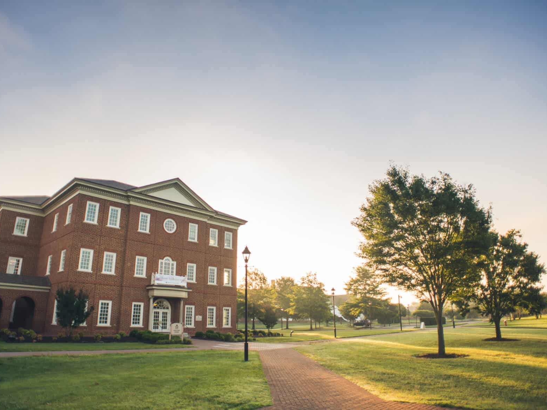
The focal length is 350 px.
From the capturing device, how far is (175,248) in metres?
34.2

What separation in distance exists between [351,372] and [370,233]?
881cm

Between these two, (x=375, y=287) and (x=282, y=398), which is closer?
(x=282, y=398)

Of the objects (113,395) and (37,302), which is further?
(37,302)

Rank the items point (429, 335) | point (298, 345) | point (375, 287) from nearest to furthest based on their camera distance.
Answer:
point (298, 345)
point (429, 335)
point (375, 287)

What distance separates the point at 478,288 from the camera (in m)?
24.6

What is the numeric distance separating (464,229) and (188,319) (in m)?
25.9

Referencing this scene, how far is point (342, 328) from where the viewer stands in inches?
2432

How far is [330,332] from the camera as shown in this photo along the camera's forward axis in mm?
48058

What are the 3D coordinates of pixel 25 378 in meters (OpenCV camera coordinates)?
(-8.18, 5.74, 11.29)

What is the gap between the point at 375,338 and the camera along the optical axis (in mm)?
33675

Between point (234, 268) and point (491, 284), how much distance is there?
2498cm

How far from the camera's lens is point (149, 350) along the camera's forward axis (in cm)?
2083

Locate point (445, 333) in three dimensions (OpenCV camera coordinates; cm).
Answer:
(1700, 1277, 3442)

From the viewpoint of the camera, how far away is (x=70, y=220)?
2927cm

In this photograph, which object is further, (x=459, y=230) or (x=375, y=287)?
(x=375, y=287)

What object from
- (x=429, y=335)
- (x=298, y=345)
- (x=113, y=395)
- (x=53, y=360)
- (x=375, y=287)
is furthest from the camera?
(x=375, y=287)

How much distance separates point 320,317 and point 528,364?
47857 millimetres

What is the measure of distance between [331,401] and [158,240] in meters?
26.8

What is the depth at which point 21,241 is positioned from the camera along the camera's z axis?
111 feet

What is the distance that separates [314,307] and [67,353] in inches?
1813

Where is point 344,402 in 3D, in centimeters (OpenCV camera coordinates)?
(197, 545, 957)

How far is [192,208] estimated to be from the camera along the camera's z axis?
36090mm
